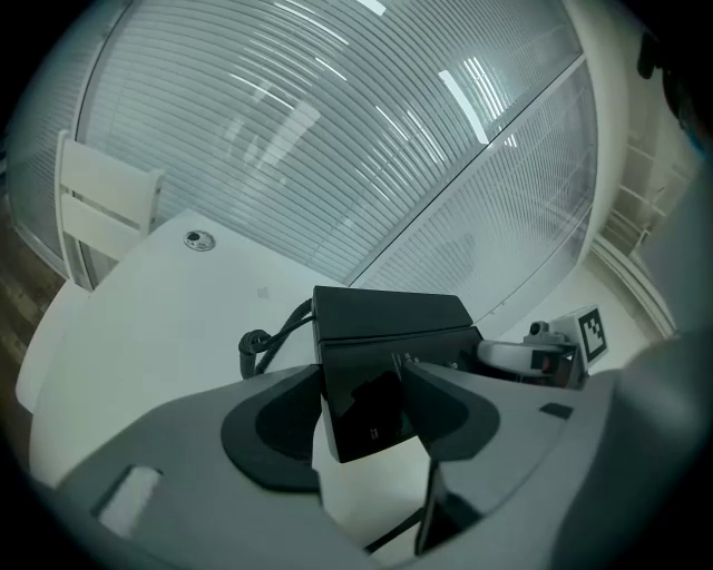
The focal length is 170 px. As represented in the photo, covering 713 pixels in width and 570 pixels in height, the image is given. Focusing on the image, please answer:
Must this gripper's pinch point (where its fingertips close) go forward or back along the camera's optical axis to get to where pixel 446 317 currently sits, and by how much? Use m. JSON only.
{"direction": "forward", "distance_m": 0.021}

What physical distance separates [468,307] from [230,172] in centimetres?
122.3

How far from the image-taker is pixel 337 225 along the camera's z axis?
45.5 centimetres

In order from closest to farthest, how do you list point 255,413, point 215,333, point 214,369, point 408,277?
point 255,413, point 214,369, point 215,333, point 408,277

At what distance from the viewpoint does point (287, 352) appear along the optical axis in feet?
0.87

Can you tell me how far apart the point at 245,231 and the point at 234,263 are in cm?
14.7

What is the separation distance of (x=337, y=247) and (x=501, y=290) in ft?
3.49

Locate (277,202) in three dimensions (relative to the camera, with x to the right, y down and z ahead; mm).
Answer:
(-199, -205, 371)

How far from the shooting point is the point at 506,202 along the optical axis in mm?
478

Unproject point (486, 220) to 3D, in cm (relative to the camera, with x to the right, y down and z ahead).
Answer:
(48.6, -24.1, 52.5)

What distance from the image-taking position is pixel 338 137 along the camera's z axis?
303 millimetres

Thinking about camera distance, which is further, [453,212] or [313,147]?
[453,212]

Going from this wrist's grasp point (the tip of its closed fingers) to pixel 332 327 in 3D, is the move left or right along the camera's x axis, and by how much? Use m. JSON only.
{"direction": "left", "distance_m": 0.024}

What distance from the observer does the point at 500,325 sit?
124.0cm

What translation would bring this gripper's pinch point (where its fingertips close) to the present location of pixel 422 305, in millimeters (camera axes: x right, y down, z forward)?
(44, -36, 18)

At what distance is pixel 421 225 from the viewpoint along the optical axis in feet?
1.51

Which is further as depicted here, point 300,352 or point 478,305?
point 478,305

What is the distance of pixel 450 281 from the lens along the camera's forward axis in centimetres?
71.5

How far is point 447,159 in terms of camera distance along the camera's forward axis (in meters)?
0.37

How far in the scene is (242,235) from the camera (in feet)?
1.31

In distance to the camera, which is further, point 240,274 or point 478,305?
point 478,305

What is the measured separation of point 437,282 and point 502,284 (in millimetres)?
561

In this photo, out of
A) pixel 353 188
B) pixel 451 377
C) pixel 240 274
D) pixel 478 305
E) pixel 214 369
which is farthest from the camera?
pixel 478 305

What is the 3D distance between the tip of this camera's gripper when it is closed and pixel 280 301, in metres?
0.28

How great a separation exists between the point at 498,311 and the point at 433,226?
1059mm

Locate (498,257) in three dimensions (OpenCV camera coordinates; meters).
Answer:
(0.684, -0.130, 0.675)

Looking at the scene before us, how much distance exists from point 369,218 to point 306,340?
0.36m
